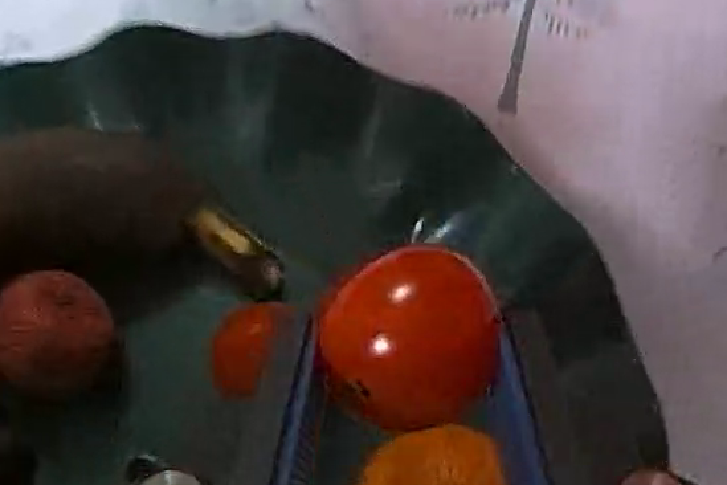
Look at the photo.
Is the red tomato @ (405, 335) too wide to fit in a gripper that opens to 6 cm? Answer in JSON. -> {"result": false}
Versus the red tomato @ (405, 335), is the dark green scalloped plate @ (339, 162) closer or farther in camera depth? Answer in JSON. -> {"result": "farther"}
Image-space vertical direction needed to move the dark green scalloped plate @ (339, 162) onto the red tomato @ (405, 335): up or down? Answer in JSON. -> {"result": "down"}
